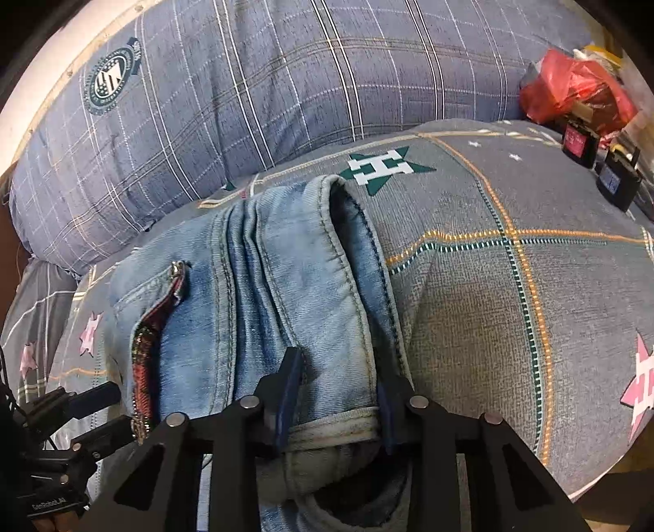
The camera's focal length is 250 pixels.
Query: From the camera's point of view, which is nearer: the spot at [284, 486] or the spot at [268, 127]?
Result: The spot at [284, 486].
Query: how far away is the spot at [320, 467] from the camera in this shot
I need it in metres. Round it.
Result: 0.08 m.
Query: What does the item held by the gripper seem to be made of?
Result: Blue denim fabric
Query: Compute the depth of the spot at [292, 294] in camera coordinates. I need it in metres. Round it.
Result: 0.12 m.
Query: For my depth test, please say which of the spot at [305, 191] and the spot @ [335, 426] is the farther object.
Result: The spot at [305, 191].
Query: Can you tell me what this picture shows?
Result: A black gripper is holding a folded piece of blue denim over grey patterned bedding with stars, with a blue plaid pillow behind it and a red plastic bag and small dark containers off to the right.
